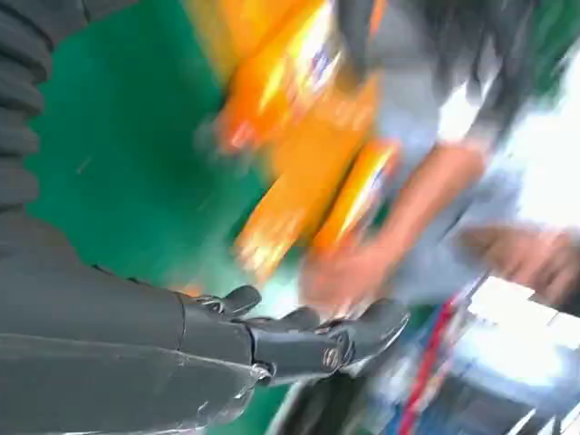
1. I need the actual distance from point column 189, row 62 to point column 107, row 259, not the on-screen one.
198 mm
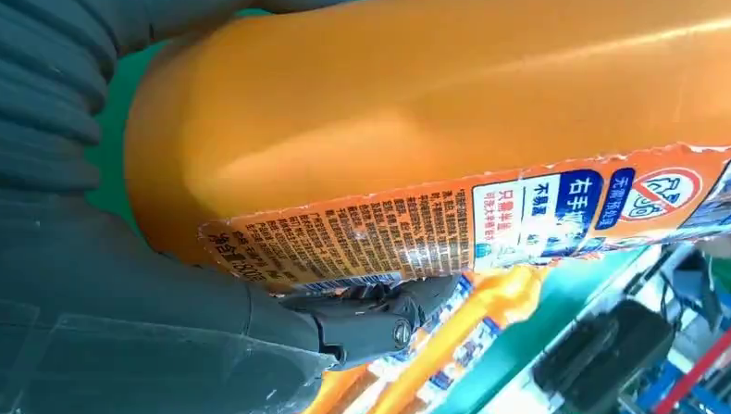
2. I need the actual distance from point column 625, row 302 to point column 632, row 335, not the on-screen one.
84 mm
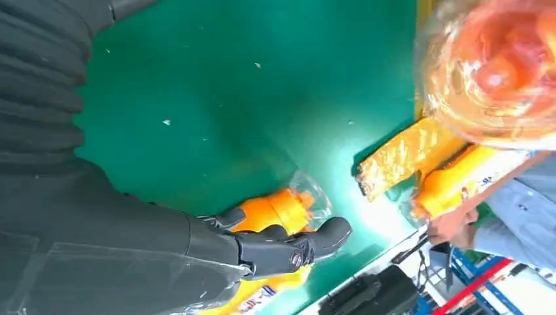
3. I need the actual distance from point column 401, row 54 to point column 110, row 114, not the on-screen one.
284 mm
